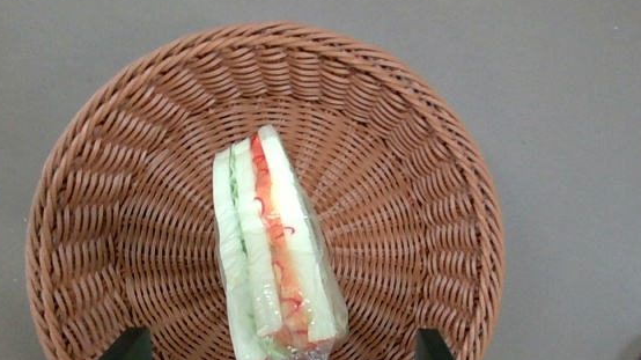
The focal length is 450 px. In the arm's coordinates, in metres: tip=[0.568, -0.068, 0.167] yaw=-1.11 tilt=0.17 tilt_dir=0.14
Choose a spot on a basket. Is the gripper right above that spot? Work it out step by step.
Basket: pixel (109, 198)
Spot straight below the gripper: (288, 301)
Error right in the image ≈ -0.120 m
Error up in the image ≈ 0.048 m
Image right, in the arm's axes = (cos(yaw), sin(yaw)) = (cos(-1.11), sin(-1.11)) = (0.445, -0.896)
Image up, in the arm's axes = (-sin(yaw), cos(yaw)) = (0.896, 0.445)
Move = error right × image right + error up × image up = -0.120 × (0.445, -0.896) + 0.048 × (0.896, 0.445) = (-0.010, 0.129) m
Goal = tip + move = (0.568, -0.068) + (-0.010, 0.129) = (0.558, 0.061) m
Distance to move = √((-0.010)² + 0.129²) = 0.129 m
Lined up (within 0.02 m)? 0.129 ≥ 0.02, so no
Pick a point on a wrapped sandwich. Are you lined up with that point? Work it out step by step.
Wrapped sandwich: pixel (274, 256)
Spot straight below the gripper: (288, 301)
Error right in the image ≈ -0.007 m
Error up in the image ≈ 0.019 m
Image right, in the arm's axes = (cos(yaw), sin(yaw)) = (cos(-1.11), sin(-1.11)) = (0.445, -0.896)
Image up, in the arm's axes = (-sin(yaw), cos(yaw)) = (0.896, 0.445)
Move = error right × image right + error up × image up = -0.007 × (0.445, -0.896) + 0.019 × (0.896, 0.445) = (0.014, 0.015) m
Goal = tip + move = (0.568, -0.068) + (0.014, 0.015) = (0.582, -0.053) m
Distance to move = √(0.014² + 0.015²) = 0.021 m
Lined up (within 0.02 m)? 0.021 ≥ 0.02, so no
